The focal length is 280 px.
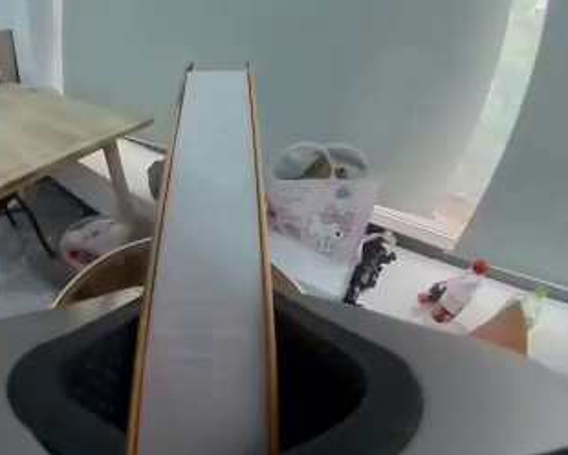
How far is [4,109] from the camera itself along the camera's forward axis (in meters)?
0.57

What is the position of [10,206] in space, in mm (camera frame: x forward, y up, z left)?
(1109, 21, 1517)

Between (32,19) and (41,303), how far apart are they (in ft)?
4.17

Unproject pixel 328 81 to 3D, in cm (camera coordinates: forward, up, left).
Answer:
(68.3, 37.9, -13.4)

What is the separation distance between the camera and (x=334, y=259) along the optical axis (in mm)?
852

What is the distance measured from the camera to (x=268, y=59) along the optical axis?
0.69 metres

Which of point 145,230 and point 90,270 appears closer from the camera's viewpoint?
point 90,270

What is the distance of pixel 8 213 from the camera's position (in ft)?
3.47

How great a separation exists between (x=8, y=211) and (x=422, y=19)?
1945 mm

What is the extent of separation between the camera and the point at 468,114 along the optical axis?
625 mm

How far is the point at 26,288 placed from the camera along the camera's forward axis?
2.957ft

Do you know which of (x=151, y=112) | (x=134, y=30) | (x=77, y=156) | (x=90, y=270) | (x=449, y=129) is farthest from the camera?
(x=151, y=112)

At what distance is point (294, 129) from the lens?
2.635ft

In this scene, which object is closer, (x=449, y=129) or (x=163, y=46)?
(x=449, y=129)

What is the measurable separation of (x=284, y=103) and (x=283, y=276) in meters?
0.48

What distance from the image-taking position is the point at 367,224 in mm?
880

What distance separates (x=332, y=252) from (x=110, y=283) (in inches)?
24.40

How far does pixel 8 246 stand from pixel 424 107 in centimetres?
178.6

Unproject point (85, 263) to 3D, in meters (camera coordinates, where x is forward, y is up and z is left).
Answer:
(0.831, -0.160, 0.675)

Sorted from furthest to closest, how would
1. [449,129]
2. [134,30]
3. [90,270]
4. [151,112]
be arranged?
[151,112]
[134,30]
[449,129]
[90,270]

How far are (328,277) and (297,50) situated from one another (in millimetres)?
628

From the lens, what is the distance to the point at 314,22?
594mm
